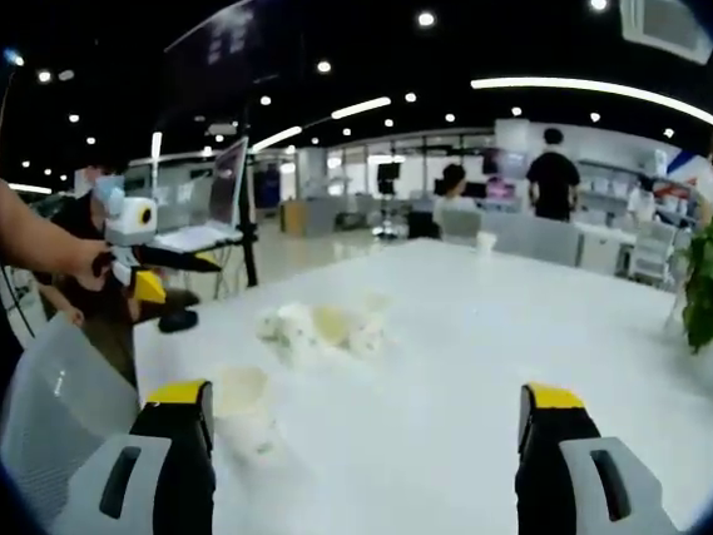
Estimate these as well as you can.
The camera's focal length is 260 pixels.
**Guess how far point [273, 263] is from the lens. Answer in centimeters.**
~390.9 cm

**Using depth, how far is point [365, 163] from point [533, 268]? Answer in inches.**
~231.6 in

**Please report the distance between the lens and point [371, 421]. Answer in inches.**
~10.6 in

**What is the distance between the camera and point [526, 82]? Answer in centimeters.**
~229.1 cm

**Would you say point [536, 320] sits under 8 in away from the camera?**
no

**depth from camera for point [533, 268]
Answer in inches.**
~31.2 in

